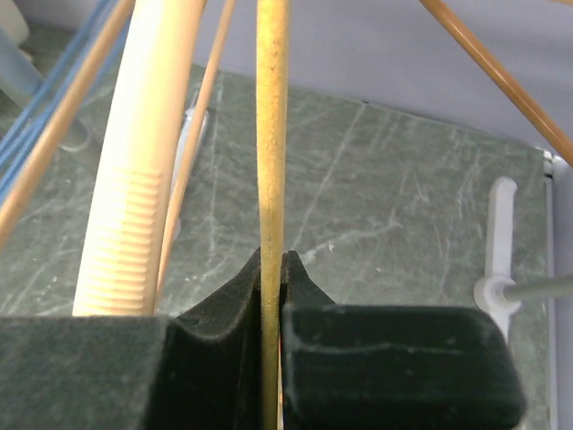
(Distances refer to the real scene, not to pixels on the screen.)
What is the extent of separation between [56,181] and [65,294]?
0.538ft

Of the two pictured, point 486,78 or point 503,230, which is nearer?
point 486,78

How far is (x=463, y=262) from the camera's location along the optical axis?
54.1 centimetres

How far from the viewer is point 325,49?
524 millimetres

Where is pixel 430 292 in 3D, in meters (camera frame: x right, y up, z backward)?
(0.212, -0.115, -0.524)

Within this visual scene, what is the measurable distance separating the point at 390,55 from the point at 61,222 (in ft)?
1.72

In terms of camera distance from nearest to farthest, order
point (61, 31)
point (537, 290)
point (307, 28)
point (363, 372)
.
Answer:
point (363, 372)
point (537, 290)
point (307, 28)
point (61, 31)

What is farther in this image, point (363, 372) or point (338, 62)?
point (338, 62)

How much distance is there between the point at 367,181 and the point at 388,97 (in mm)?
152

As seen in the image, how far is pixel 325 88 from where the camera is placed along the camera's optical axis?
0.60 meters

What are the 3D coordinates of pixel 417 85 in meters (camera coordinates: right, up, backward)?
(0.205, 0.203, -0.551)

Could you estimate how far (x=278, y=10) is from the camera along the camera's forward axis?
0.234ft

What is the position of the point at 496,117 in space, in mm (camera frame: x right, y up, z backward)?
(347, 161, -580)

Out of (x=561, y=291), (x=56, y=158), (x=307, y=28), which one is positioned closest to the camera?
(x=561, y=291)

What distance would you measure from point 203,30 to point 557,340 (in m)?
0.72

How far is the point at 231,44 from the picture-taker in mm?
543

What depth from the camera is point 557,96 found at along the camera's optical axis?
20.00 inches

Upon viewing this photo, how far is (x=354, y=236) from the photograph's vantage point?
537 mm

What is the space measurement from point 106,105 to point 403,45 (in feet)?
1.49

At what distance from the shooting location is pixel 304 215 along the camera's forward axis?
539mm

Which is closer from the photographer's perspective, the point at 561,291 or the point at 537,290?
the point at 561,291

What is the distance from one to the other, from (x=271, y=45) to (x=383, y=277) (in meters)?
0.49

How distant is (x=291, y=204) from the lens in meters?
0.54
